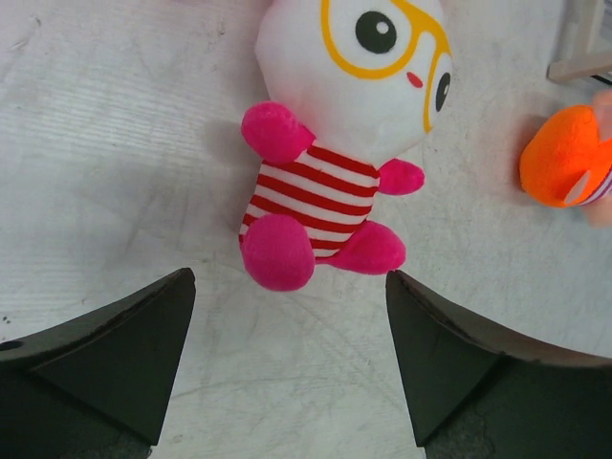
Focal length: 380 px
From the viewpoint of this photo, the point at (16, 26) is 188 millimeters away.
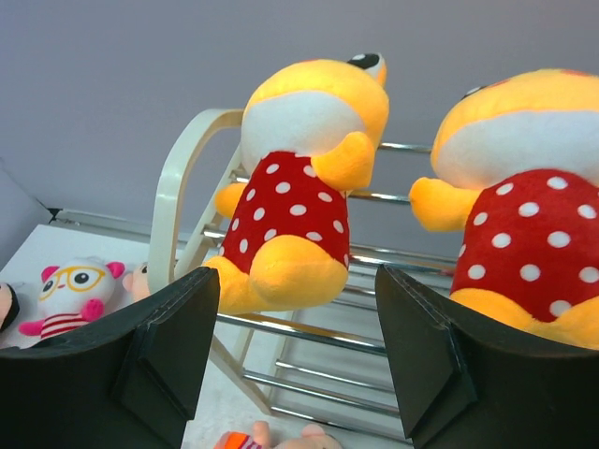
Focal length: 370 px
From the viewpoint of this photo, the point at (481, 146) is 207 millimeters away.
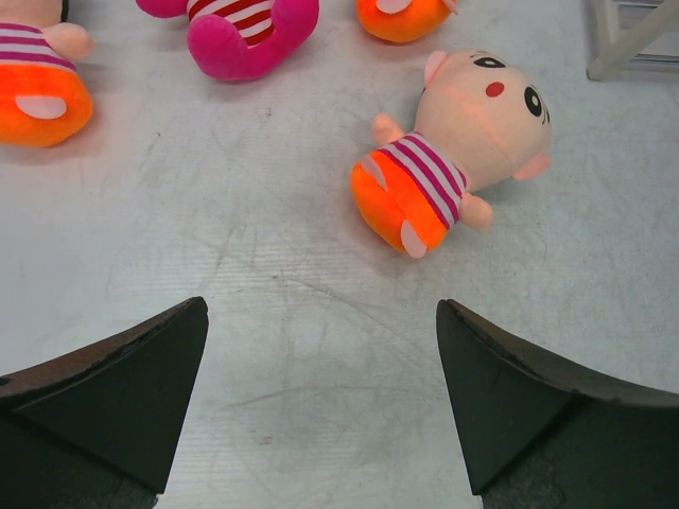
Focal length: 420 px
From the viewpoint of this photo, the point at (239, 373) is 334 millimeters away.
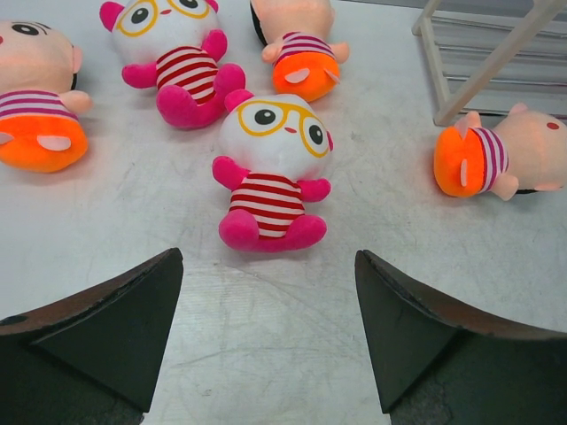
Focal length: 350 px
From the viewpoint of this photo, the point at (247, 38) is 501 millimeters away.
